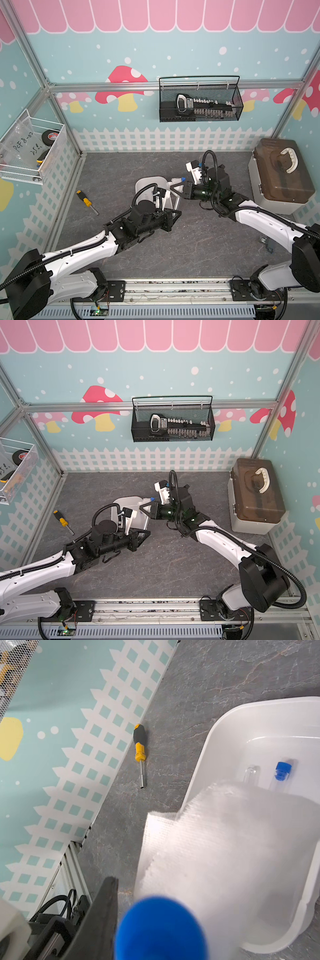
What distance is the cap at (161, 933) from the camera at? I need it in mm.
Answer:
67
